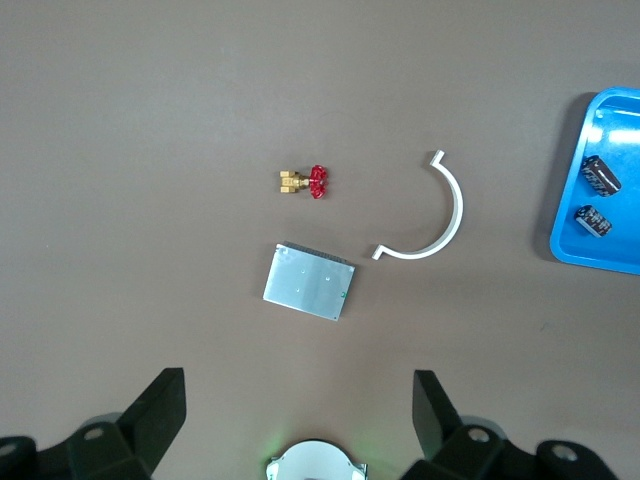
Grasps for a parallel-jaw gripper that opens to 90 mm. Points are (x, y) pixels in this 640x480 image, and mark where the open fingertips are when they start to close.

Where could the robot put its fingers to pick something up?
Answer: [[304, 179], [331, 183]]

